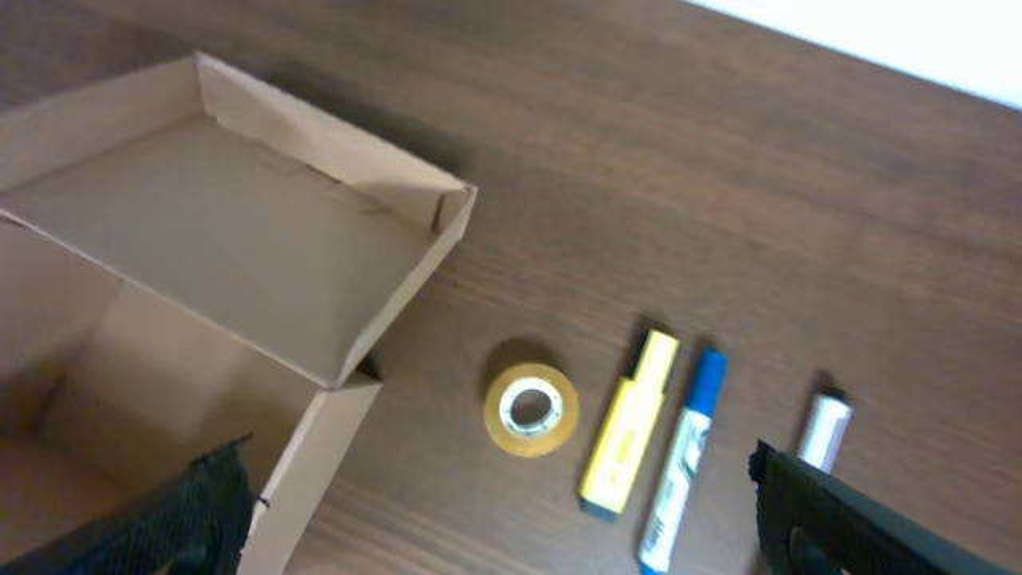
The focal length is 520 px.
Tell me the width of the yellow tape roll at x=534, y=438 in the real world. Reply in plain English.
Around 2.2 inches across.
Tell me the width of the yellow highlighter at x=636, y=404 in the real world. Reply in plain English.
Around 1.0 inches across.
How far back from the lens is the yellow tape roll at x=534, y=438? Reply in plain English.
Close to 12.1 inches.
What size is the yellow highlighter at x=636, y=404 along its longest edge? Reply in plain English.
4.6 inches, roughly.
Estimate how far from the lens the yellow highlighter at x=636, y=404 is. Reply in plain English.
Maybe 12.2 inches.
